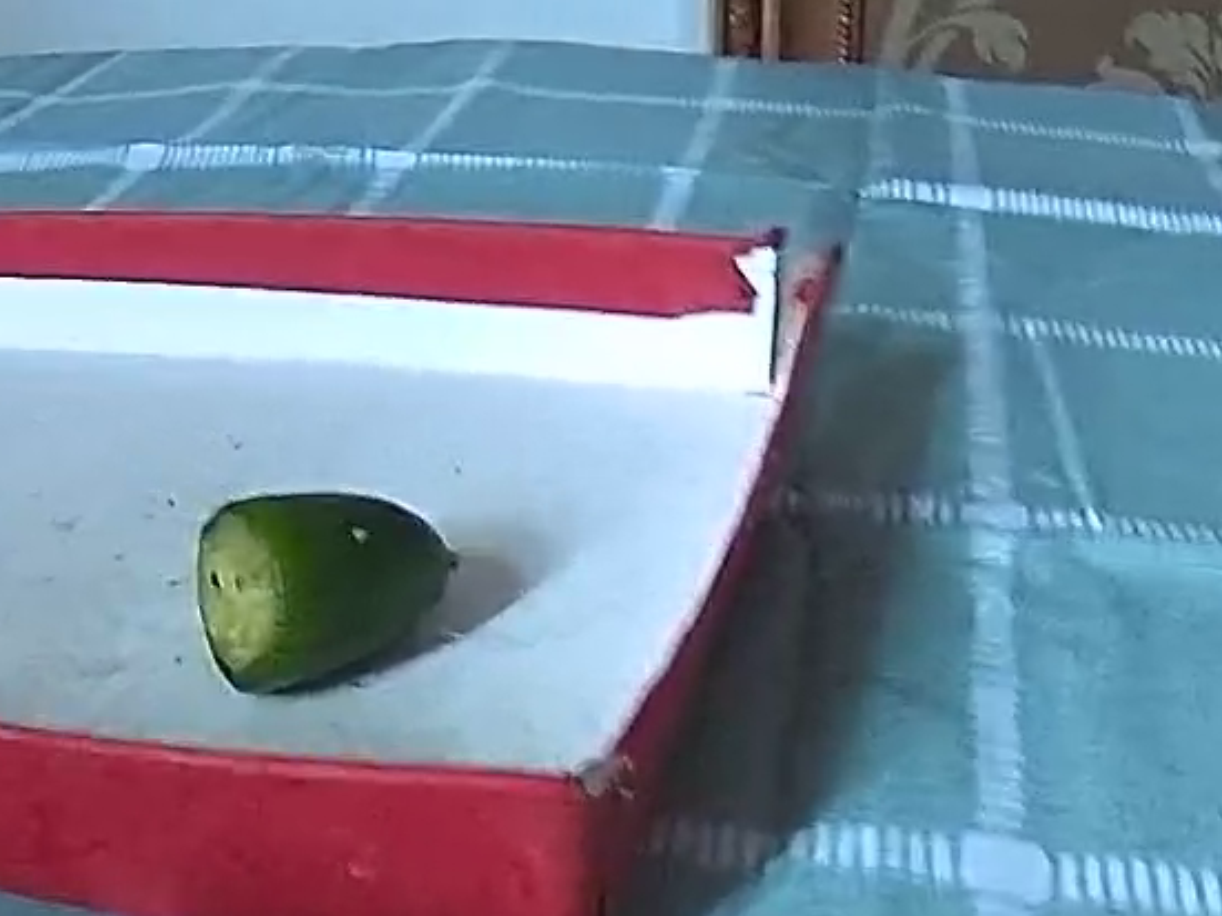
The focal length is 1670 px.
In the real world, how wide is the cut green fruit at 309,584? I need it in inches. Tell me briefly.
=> Best guess: 1.6in.
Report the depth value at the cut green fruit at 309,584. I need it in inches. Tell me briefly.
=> Somewhere near 9.8in.
